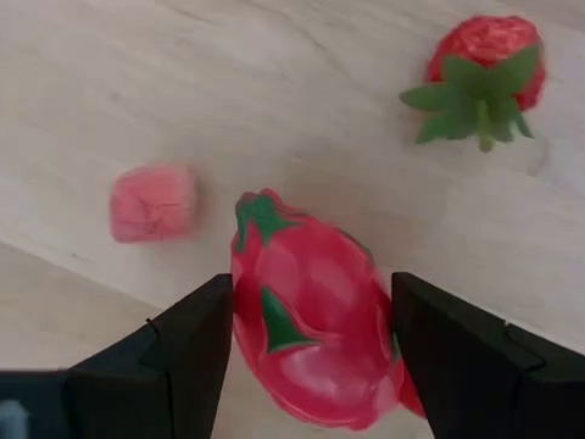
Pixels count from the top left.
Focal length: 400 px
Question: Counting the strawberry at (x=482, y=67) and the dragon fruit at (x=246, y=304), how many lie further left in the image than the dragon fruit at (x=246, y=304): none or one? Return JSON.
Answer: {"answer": "none"}

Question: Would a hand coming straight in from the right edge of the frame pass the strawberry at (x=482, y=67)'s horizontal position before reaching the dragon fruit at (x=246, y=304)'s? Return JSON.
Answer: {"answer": "yes"}

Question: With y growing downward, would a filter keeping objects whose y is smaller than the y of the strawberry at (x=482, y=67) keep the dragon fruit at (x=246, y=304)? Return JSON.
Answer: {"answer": "no"}

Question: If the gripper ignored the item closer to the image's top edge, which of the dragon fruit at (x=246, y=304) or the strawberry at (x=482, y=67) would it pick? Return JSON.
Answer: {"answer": "the dragon fruit"}

